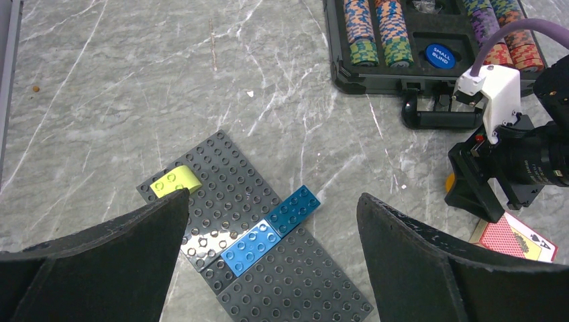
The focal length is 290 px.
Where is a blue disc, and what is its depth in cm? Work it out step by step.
Position in the image: (439, 56)
Edges: (425, 49), (454, 64)
Span in the image = √((454 − 425)² + (64 − 49)²) = 33 px
Real span ≈ 5.0 cm
Distance = focal length × real span / span in the image = 290 × 5.0 / 33 = 43.9 cm
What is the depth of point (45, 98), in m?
0.398
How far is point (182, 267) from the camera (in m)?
0.341
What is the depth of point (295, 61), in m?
0.461
